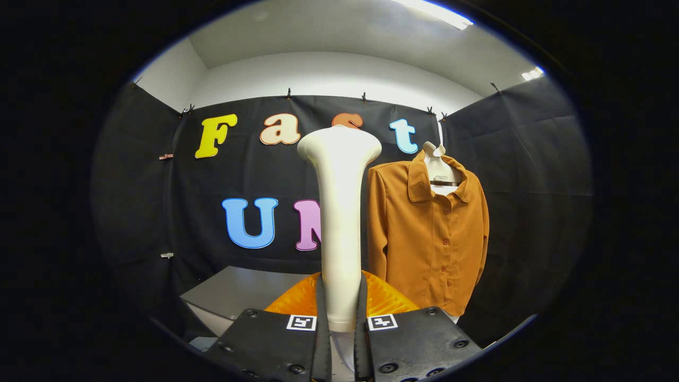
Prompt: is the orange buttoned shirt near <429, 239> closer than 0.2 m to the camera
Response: no

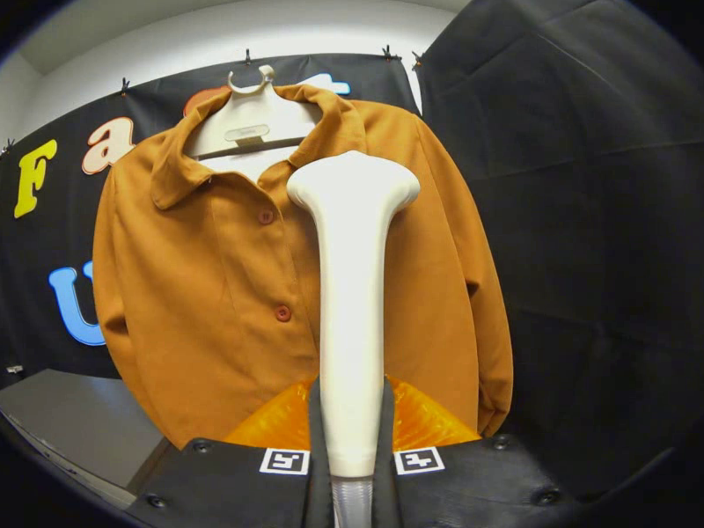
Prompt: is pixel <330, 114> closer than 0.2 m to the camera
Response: no

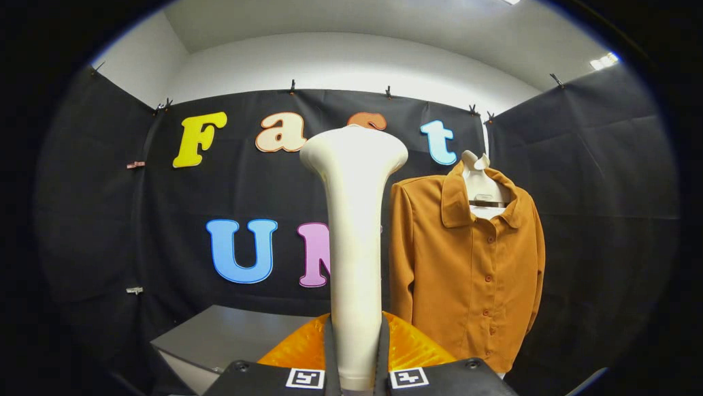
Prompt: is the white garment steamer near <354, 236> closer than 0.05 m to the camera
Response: no

